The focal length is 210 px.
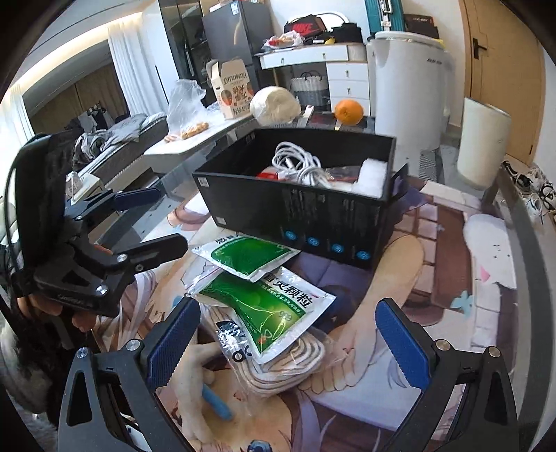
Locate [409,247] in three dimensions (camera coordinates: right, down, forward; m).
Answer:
(0.115, 0.006, 0.181)

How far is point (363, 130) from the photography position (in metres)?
0.392

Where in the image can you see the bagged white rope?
(295, 365)

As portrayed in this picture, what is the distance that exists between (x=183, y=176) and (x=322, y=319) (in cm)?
37.5

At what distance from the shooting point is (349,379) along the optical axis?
11.7 centimetres

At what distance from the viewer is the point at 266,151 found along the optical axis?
0.268 metres

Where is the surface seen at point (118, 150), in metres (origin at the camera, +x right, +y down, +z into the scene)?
(-1.314, -0.699, 1.142)

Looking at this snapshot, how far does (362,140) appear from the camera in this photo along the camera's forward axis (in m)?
0.203

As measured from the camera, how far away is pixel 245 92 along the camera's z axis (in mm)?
938

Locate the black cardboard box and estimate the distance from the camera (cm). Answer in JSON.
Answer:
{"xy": [299, 205], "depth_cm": 15.6}

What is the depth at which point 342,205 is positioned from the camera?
0.450 feet

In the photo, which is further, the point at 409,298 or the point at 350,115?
the point at 350,115

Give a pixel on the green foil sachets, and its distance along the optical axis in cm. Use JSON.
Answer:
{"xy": [259, 299], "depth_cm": 14.0}

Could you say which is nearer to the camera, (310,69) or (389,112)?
(389,112)

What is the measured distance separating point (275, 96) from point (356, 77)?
4.449 ft

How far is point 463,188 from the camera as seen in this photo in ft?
0.745

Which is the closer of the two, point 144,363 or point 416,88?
point 144,363

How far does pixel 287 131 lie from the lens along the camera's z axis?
237 mm

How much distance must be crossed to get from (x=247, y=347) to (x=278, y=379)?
1.16 inches

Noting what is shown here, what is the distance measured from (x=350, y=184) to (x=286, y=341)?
182 millimetres
